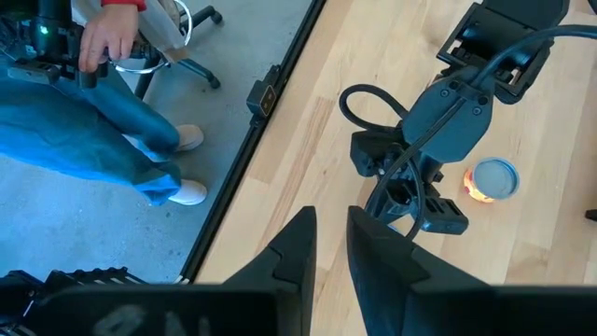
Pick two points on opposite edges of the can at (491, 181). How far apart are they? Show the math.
True span ≈ 6.1 cm
Edge pixels: (486, 159), (495, 200)
Span in the image = √((495 − 486)² + (200 − 159)²) = 42 px
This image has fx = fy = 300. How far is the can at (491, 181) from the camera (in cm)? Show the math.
Depth = focal length × true span ÷ span in the image = 300 × 6.1 ÷ 42 = 43.6 cm
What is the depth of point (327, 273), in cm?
46.1
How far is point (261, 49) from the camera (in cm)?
151.3
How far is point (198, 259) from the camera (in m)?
0.485
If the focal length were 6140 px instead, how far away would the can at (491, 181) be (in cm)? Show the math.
Depth = focal length × true span ÷ span in the image = 6140 × 6.1 ÷ 42 = 891.8 cm
